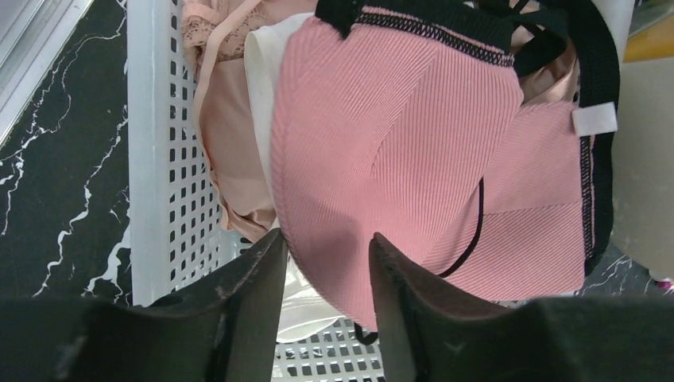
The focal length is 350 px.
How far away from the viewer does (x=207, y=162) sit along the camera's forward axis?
0.646ft

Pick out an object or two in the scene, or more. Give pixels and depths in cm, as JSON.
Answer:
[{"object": "basket", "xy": [147, 159], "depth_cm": 15.1}]

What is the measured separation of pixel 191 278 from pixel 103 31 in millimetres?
177

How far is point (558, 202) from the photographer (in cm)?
21.5

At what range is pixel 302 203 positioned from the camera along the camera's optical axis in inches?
5.37

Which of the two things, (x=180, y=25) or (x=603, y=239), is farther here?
(x=603, y=239)

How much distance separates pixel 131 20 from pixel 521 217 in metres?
0.23

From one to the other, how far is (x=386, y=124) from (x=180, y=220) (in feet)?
0.38

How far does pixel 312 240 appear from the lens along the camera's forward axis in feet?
0.47

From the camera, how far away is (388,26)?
13.4 centimetres

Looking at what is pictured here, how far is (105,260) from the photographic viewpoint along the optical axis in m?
0.25

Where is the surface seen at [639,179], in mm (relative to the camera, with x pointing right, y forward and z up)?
(210, 230, 10)

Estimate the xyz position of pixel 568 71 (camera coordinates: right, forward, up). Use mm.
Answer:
(143, 204, 74)

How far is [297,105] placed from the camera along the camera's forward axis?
0.13 metres

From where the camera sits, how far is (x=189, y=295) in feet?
0.25

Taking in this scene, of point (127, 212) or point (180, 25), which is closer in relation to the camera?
point (180, 25)

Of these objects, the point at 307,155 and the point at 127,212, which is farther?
the point at 127,212

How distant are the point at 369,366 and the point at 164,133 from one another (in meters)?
0.24
